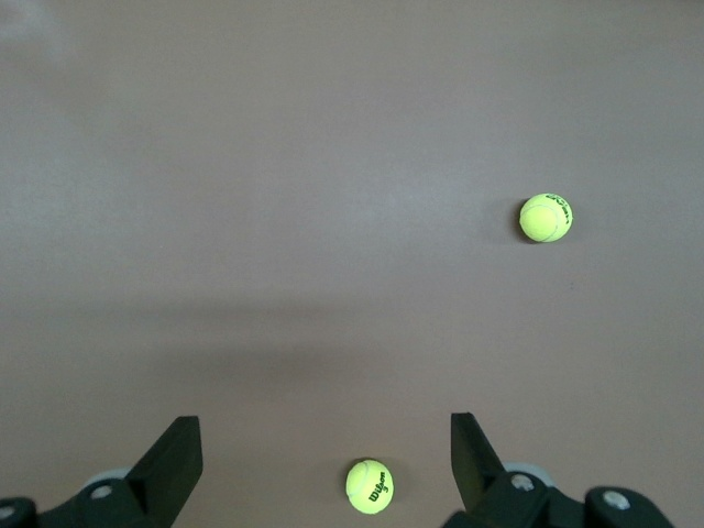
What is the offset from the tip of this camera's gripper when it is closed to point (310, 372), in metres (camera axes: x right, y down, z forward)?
(-0.054, 0.097, 0.462)

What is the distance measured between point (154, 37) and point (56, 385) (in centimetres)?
52.5

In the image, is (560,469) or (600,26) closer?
(600,26)

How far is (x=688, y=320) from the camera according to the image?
0.623m

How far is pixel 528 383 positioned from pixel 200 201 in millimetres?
548

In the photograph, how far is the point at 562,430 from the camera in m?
0.633

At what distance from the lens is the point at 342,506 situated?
0.638 meters

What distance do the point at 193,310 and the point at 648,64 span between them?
0.743m

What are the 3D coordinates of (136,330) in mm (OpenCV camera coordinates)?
(-319, 95, 621)

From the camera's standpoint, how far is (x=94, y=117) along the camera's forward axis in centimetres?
60.2

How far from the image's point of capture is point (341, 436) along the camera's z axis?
0.632m

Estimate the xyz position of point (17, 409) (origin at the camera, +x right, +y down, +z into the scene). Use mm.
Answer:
(-501, 214, 627)

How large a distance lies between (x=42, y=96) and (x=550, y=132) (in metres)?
0.727

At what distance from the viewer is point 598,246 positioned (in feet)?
2.022

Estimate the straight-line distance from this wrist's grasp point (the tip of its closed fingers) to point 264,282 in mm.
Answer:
471

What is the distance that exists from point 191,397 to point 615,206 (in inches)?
26.79

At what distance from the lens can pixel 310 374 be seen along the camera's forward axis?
626 mm

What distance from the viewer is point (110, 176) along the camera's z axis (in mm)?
607

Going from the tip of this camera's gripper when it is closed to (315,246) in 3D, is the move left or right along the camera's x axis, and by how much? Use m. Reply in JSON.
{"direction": "left", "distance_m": 0.046}

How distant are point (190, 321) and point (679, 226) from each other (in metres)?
0.726

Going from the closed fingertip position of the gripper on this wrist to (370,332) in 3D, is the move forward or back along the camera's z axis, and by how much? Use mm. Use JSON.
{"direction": "forward", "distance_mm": 459}

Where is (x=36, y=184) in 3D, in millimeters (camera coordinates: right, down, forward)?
(-458, -117, 607)

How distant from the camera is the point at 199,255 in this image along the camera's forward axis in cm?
61.5
